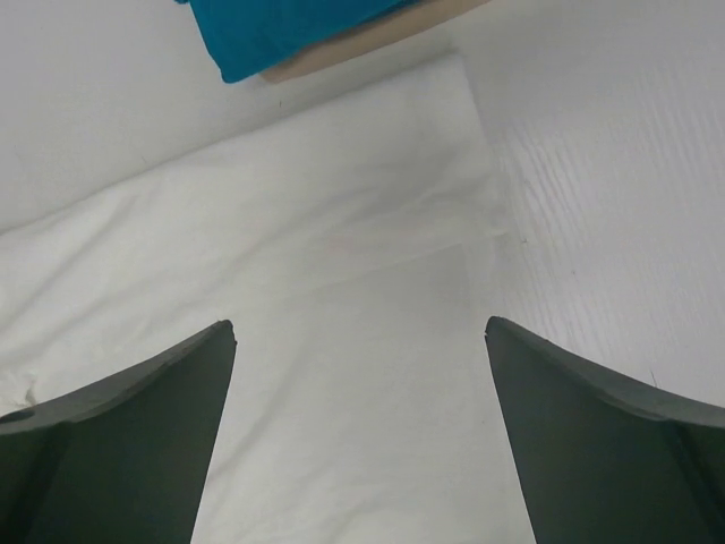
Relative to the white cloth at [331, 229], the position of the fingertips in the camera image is lower.
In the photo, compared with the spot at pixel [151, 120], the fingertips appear lower.
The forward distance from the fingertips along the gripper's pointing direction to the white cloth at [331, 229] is 126 millimeters.
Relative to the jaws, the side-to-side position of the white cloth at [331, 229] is 20 millimeters left.
